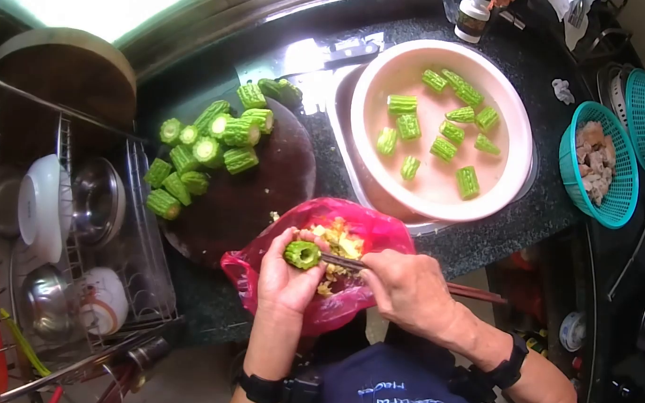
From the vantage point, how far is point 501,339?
25.2cm

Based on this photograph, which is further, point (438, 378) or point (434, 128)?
point (434, 128)

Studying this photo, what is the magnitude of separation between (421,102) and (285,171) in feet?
1.123

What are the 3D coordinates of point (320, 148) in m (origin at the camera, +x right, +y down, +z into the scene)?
(-0.004, -0.093, 0.502)

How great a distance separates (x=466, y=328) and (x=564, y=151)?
41.6 cm

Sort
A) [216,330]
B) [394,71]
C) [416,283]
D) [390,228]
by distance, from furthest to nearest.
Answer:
[394,71] > [216,330] > [390,228] > [416,283]

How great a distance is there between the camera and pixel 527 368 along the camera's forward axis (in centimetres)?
22.4

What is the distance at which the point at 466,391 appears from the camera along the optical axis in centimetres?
26.0

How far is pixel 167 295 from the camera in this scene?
0.466 meters

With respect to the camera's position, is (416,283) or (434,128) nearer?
(416,283)

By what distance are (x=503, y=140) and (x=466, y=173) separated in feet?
0.426

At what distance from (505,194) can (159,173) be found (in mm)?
632

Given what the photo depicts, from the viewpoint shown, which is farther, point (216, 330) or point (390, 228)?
point (216, 330)

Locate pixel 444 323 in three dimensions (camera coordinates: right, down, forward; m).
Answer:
(0.128, 0.124, 0.262)

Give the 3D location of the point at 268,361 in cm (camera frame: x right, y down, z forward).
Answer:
(-6.1, 18.5, 29.4)

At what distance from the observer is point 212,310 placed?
493mm

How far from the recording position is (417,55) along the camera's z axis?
520mm

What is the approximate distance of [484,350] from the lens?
0.795 feet

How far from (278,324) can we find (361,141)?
332 millimetres

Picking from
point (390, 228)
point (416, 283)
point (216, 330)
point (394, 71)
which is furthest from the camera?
point (394, 71)

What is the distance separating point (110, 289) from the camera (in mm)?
414

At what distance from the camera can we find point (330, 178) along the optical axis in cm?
49.6

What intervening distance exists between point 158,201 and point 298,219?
0.244 meters
